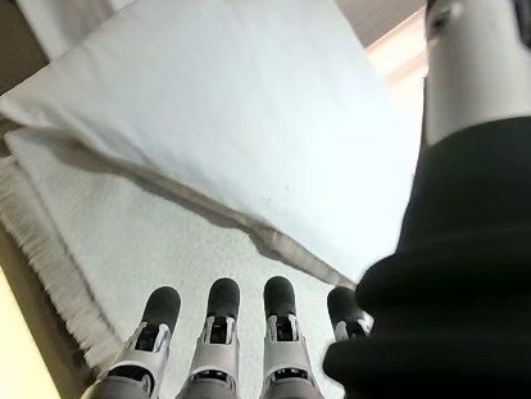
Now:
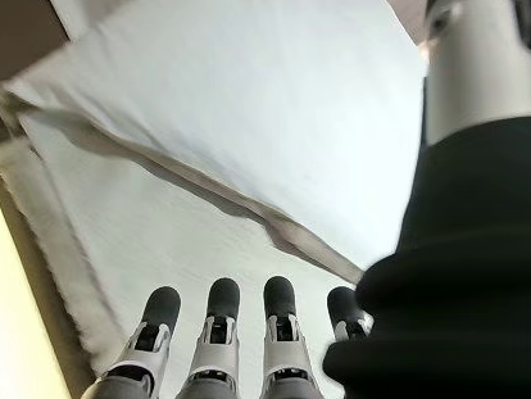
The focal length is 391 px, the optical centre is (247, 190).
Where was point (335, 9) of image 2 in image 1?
[300, 23]
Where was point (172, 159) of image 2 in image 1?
[163, 175]
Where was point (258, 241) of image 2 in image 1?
[246, 250]
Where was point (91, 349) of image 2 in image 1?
[92, 365]
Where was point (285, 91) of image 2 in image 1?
[263, 106]
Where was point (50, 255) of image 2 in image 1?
[41, 272]
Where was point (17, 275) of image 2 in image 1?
[1, 292]
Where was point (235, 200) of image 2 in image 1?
[222, 213]
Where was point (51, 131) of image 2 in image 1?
[37, 148]
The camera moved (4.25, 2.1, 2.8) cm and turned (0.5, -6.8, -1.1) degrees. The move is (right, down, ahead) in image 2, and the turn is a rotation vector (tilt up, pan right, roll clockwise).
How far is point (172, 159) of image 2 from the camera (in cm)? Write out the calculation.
Match in image 1: (163, 175)
Lens distortion: small
Corrected for the turn = (163, 175) rotated by (-0.5, 6.8, 1.1) degrees = (211, 178)
Parallax in x = 211 - 172 = 39 px
Pixels from centre = 211 - 247 = -36 px
Depth = (focal length * move right - pixels from centre * move ahead) / parallax = (391 * 4.25 - (-36) * 2.8) / 39 = (1661.75 - (-100.8)) / 39 = 1762.55 / 39 = 45.2 cm
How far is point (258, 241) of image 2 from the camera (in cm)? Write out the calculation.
Match in image 1: (246, 250)
Lens distortion: small
Corrected for the turn = (246, 250) rotated by (-0.5, 6.8, 1.1) degrees = (291, 254)
Parallax in x = 291 - 258 = 33 px
Pixels from centre = 291 - 247 = 44 px
Depth = (focal length * move right - pixels from centre * move ahead) / parallax = (391 * 4.25 - 44 * 2.8) / 33 = (1661.75 - 123.2) / 33 = 1538.55 / 33 = 46.6 cm
